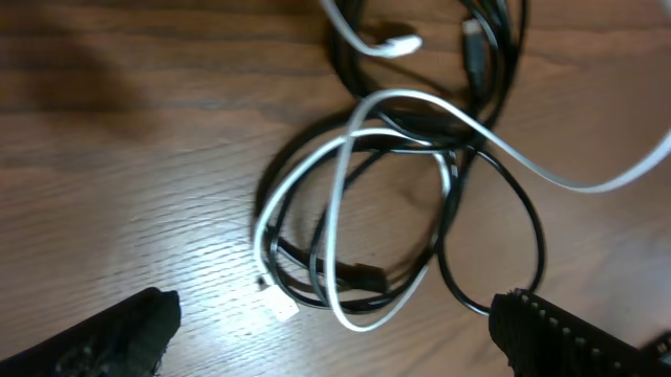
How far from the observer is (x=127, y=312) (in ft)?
0.258

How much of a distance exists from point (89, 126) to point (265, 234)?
8.3cm

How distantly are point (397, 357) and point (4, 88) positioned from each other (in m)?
0.253

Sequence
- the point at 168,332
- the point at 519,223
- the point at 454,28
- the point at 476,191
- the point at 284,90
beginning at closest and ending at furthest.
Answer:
the point at 168,332
the point at 284,90
the point at 454,28
the point at 476,191
the point at 519,223

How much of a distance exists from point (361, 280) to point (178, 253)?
0.101 metres

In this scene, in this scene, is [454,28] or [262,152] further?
[454,28]

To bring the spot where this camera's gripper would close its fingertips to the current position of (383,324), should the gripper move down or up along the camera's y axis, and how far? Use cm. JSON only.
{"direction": "down", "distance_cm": 5.6}

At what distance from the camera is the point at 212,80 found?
137 mm

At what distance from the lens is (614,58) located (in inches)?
9.40

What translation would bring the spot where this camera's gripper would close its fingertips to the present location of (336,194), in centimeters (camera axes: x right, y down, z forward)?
(0.0, -3.1, 7.0)

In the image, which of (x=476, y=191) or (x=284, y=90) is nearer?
(x=284, y=90)

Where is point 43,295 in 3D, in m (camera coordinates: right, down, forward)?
(-0.120, 0.044, 0.137)

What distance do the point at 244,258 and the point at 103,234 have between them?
60 millimetres

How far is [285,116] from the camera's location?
0.507ft

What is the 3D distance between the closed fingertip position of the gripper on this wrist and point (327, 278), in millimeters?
77

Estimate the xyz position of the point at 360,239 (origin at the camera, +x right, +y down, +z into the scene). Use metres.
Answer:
(0.012, 0.029, 0.194)

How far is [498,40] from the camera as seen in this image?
183mm

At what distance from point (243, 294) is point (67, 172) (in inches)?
3.69

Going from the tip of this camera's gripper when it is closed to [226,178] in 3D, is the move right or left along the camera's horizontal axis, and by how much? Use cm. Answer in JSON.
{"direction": "left", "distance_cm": 4.9}

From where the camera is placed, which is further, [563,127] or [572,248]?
[572,248]

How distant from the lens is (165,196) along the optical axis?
144mm

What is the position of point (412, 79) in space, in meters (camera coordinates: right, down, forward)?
(0.038, -0.057, 0.176)

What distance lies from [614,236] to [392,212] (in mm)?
263

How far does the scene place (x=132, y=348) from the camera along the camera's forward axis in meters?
0.081

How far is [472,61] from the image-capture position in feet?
0.598

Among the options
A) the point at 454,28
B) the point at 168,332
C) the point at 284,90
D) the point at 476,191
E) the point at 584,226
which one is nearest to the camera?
the point at 168,332

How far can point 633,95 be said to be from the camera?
0.262 meters
